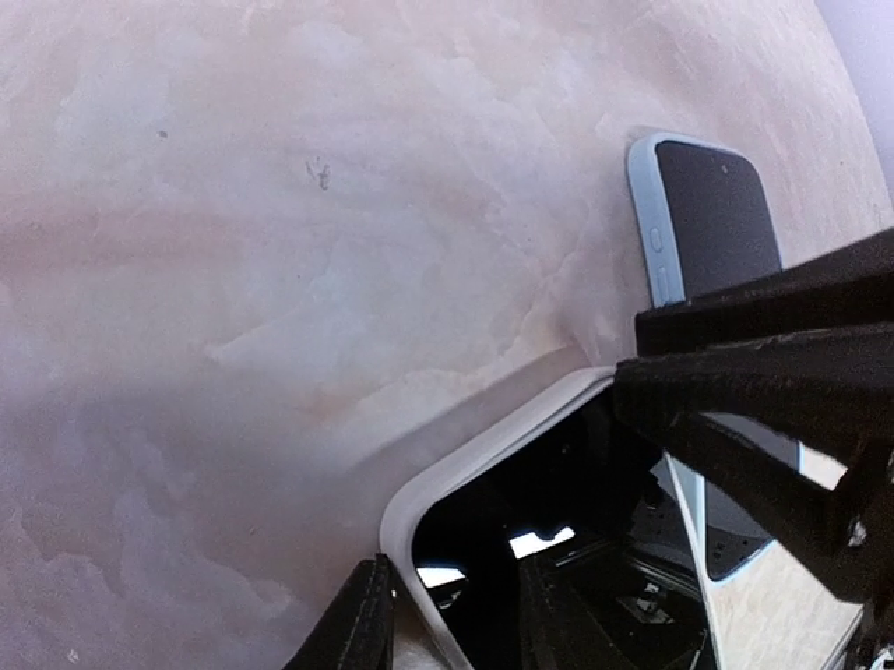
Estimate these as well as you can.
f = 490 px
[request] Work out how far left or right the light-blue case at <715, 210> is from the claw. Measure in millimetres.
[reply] 89 millimetres right.
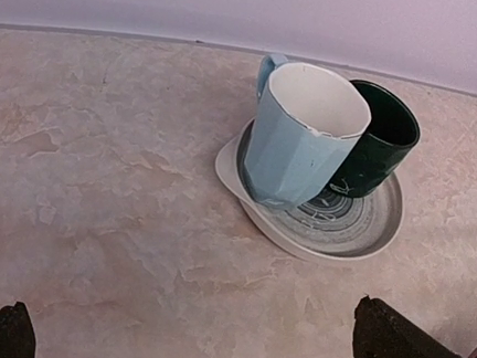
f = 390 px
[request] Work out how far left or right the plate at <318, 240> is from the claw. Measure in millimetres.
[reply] 116 millimetres right.
